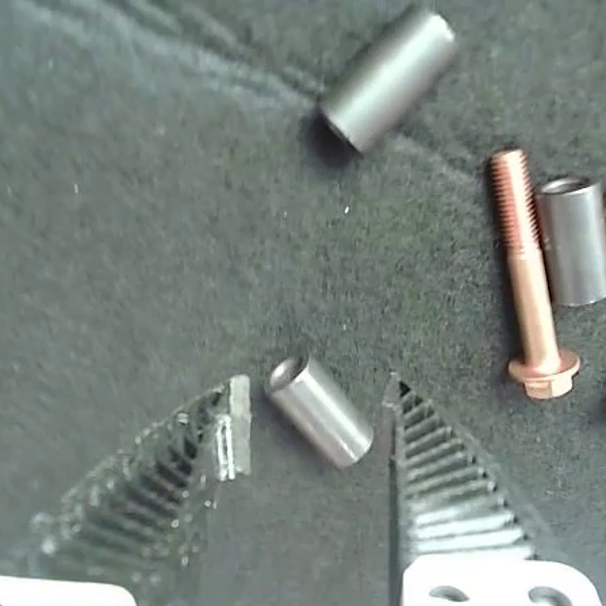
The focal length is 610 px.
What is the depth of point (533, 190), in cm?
16.6
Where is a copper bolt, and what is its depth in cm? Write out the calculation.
Location: (547, 368)
Opposite edges: (527, 168), (547, 398)
Size in pixels = √((547 - 527)² + (398 - 168)²) = 231 px
True size ≈ 6.4 cm
Distance = focal length × true size / size in pixels = 610 × 6.4 / 231 = 16.9 cm
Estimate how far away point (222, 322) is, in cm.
17.3
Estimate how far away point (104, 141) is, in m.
0.155
